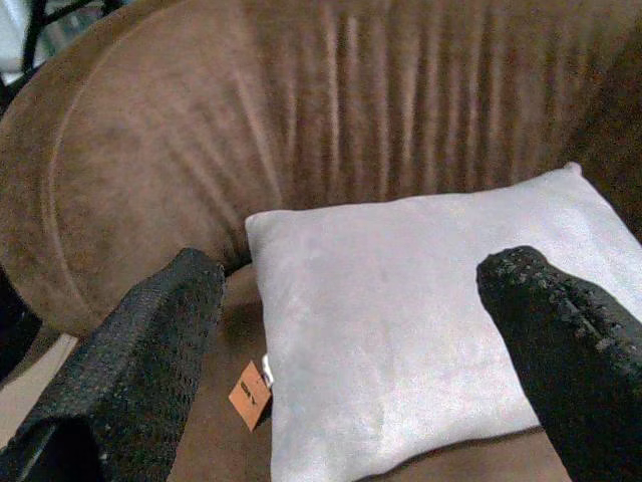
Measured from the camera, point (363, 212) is 16.5 inches away.
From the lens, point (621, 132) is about 17.5 inches away.
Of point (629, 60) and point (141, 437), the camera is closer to point (141, 437).
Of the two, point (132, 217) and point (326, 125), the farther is point (326, 125).
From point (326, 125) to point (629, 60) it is 13.5 inches.
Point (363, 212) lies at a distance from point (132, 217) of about 9.5 inches.
